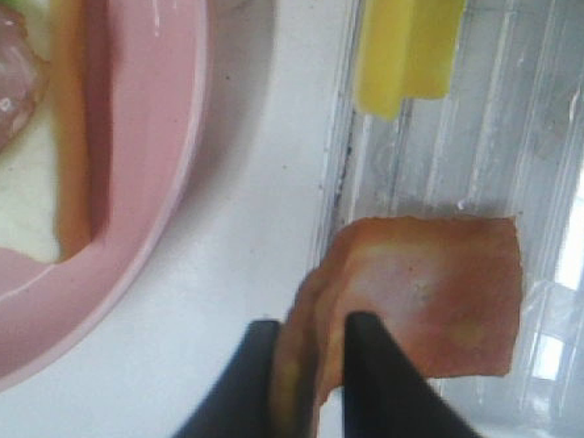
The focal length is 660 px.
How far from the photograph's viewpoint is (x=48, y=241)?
17.0cm

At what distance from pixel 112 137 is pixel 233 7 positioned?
48 millimetres

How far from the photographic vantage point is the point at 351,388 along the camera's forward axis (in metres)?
0.103

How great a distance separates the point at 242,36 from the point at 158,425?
121 millimetres

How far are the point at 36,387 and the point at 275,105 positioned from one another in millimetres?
116

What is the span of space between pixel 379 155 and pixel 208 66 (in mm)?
53

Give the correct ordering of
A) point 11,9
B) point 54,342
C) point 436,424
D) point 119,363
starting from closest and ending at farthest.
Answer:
point 436,424, point 11,9, point 54,342, point 119,363

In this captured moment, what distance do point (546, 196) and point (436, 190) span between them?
0.029 metres

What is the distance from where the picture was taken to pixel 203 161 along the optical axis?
186mm

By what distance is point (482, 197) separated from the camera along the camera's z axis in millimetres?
179

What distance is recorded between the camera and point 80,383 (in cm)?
20.8

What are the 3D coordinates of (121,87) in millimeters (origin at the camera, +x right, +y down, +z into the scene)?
(-46, -35, 177)

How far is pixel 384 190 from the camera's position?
0.181 metres

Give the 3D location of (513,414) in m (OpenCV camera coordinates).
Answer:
(0.064, 0.056, 0.193)

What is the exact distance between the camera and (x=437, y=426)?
8.1 centimetres

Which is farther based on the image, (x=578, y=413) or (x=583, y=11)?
(x=578, y=413)

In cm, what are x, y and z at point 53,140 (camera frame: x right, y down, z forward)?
(-5.9, -2.0, 16.4)

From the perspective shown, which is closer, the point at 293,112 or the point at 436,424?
the point at 436,424

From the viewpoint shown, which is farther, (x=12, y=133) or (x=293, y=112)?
(x=293, y=112)

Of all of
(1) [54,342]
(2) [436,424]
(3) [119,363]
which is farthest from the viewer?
(3) [119,363]

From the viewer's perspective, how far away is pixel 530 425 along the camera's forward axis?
0.193 m

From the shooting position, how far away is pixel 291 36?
6.88 inches
